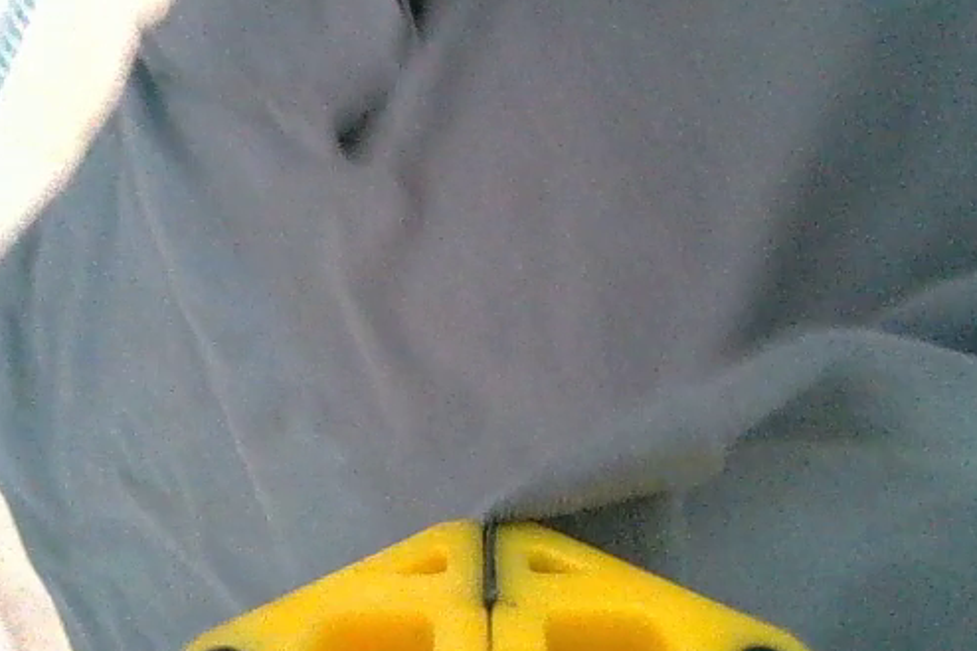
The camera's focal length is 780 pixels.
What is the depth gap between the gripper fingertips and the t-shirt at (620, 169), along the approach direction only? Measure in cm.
13.9
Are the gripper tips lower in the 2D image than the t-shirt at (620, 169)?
yes
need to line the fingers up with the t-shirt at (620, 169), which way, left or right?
right
